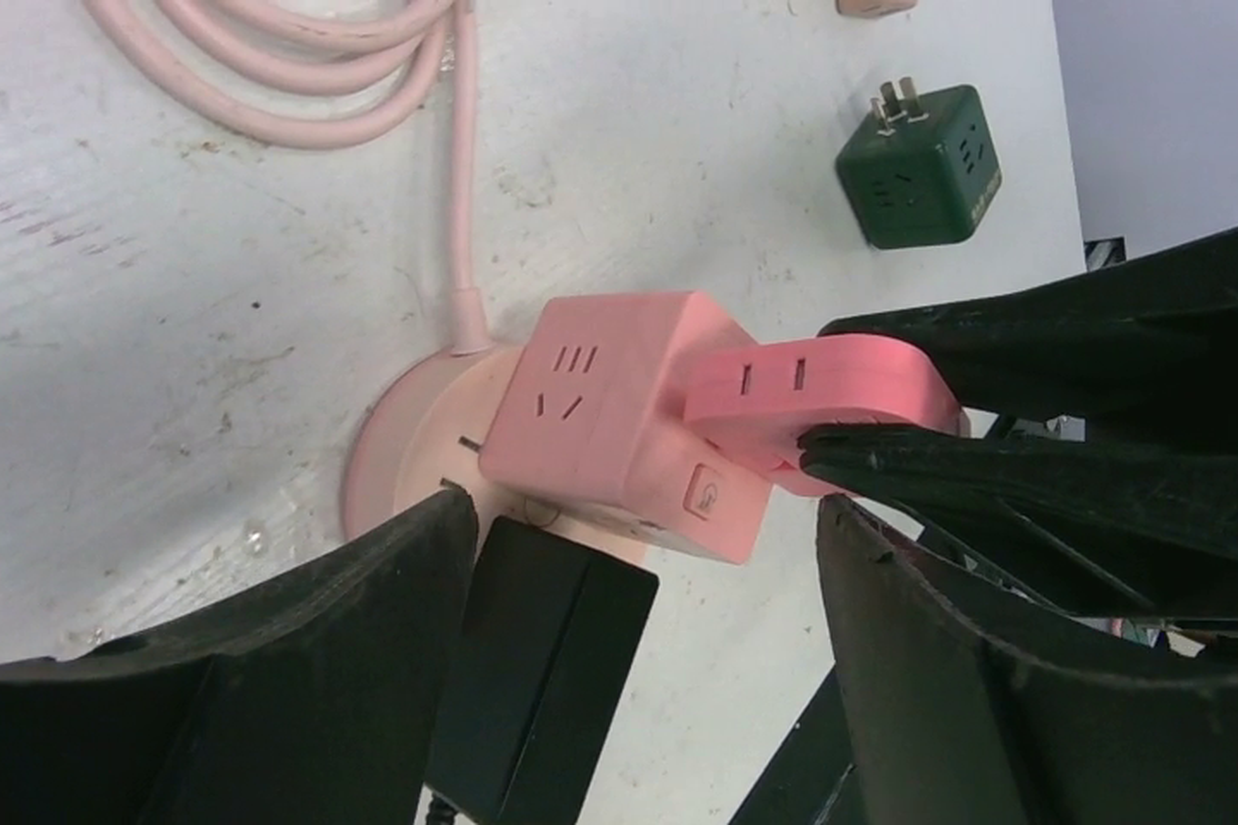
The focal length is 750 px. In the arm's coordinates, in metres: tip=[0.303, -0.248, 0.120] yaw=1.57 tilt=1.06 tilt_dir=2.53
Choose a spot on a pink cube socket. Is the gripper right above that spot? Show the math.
Pink cube socket: pixel (607, 413)
Spot straight below the gripper: (445, 463)
Gap right in the picture ≈ 0.018 m
Gap up in the picture ≈ 0.016 m
Picture right, in the arm's axes = (cos(yaw), sin(yaw)) = (cos(1.57), sin(1.57)) = (0.001, 1.000)
Picture up, in the arm's axes = (-sin(yaw), cos(yaw)) = (-1.000, 0.001)
Move = gap right · picture right + gap up · picture up = 0.018 · (0.001, 1.000) + 0.016 · (-1.000, 0.001) = (-0.016, 0.018) m
New position = tip + move = (0.303, -0.248) + (-0.016, 0.018) = (0.287, -0.230) m
Length of the move = √((-0.016)² + 0.018²) = 0.024 m
Lined up (within 0.02 m)? 0.024 ≥ 0.02, so no
